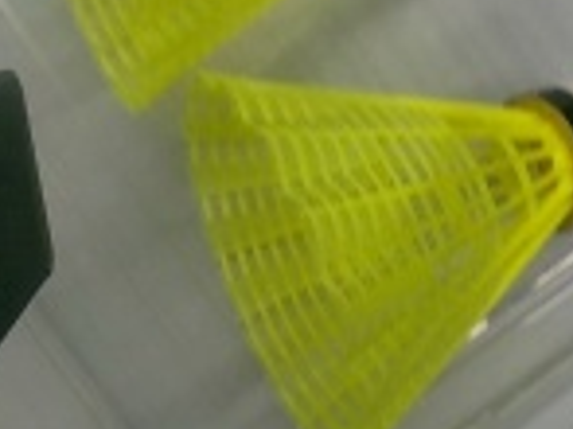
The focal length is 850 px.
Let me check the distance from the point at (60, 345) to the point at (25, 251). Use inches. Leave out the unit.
3.3
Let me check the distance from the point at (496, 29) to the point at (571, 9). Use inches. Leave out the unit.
0.7
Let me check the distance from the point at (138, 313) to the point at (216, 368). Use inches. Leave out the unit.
0.7
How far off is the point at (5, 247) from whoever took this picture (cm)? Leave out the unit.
8.8
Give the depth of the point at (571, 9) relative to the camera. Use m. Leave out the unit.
0.170
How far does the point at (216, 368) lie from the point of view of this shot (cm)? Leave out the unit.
17.2
